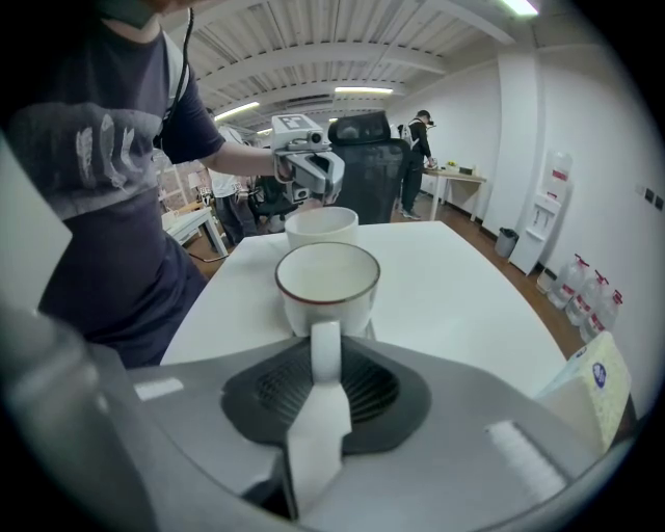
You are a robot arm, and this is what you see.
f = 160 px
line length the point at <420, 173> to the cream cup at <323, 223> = 2.320 metres
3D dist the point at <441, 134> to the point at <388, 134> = 2.761 metres
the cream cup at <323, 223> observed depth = 0.187 metres
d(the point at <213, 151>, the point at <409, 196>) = 2.381 metres
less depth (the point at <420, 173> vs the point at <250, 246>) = The point at <250, 246>
